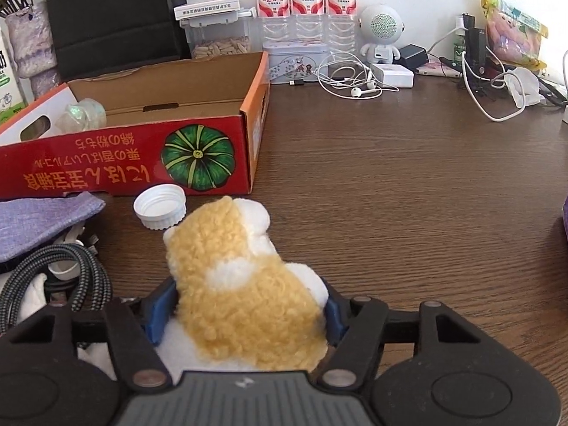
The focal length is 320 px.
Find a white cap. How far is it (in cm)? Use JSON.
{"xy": [160, 206], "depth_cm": 24.0}
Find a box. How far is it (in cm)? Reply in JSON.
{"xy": [115, 167], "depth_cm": 26.0}
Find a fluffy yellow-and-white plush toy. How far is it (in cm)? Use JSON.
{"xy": [241, 284], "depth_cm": 11.1}
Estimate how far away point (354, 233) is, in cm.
21.8
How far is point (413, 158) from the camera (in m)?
0.289
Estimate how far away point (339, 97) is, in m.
0.430
